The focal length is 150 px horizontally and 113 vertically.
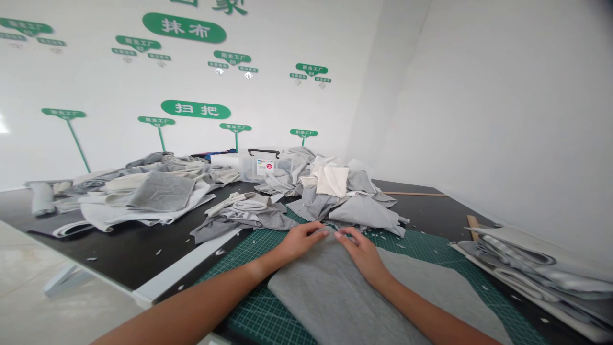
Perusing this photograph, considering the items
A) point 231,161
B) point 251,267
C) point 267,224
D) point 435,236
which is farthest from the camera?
point 231,161

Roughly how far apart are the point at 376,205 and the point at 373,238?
14.6 cm

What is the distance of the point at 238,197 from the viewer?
1.800ft

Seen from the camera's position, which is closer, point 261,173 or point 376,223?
point 376,223

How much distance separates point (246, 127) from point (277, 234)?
1639 mm

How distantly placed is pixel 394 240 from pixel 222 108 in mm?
2005

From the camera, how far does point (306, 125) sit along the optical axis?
1.69 metres

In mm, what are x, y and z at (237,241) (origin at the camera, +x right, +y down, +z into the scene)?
(-190, 269, 421)

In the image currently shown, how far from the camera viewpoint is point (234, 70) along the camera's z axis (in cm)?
138.0

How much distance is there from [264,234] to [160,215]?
36.6 centimetres

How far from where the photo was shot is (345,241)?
1.155 ft

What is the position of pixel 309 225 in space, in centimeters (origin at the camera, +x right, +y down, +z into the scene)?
(1.7, 19.1, 39.4)

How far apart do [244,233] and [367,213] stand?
16.41 inches

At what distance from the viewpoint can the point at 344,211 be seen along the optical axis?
483mm

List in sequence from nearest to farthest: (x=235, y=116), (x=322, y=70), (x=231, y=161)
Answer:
(x=231, y=161)
(x=322, y=70)
(x=235, y=116)

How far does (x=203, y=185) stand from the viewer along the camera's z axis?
0.75m

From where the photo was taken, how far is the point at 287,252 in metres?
0.32

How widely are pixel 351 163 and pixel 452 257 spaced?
20.42 inches

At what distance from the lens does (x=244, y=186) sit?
0.97 m

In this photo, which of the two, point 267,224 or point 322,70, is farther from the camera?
point 322,70

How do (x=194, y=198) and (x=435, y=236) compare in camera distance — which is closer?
(x=435, y=236)

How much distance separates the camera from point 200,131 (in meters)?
1.70

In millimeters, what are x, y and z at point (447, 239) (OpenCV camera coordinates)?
(512, 319, 520)
